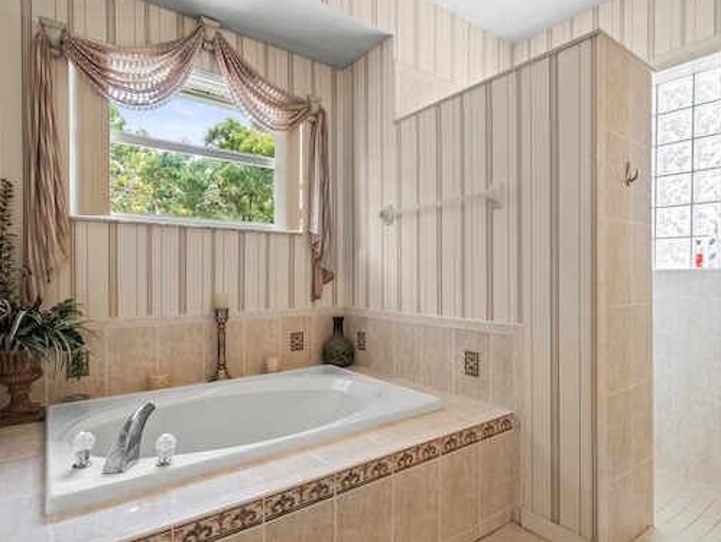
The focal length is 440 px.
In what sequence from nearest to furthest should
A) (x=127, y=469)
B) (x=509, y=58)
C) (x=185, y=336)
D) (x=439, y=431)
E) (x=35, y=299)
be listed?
(x=127, y=469), (x=439, y=431), (x=35, y=299), (x=185, y=336), (x=509, y=58)

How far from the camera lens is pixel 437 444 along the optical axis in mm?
1560

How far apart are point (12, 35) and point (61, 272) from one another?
1.03m

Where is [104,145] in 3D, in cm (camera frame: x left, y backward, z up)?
(121, -222, 60)

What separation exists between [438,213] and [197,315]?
1.39 meters

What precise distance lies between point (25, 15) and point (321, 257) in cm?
177

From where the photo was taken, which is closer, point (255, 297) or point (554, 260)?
point (554, 260)

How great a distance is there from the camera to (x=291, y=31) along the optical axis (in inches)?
101

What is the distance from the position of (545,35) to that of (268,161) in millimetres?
2031

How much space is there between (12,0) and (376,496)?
2512 mm

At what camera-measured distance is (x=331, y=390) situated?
2.33 m

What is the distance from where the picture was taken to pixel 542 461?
173cm

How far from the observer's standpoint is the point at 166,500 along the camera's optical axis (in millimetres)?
1163

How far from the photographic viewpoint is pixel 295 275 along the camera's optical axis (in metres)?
2.79

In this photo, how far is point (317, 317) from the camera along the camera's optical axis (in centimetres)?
286

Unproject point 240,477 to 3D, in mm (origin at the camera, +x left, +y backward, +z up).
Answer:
(339, -1283, -593)

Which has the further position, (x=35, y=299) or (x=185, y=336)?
(x=185, y=336)

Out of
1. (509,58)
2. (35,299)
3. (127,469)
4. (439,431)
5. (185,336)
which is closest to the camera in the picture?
(127,469)

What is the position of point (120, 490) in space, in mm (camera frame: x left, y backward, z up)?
(618, -1183, -571)

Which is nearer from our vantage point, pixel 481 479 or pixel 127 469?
pixel 127 469

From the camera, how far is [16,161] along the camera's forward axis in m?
2.04

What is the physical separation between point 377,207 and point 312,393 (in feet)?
3.71

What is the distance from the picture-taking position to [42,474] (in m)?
1.38
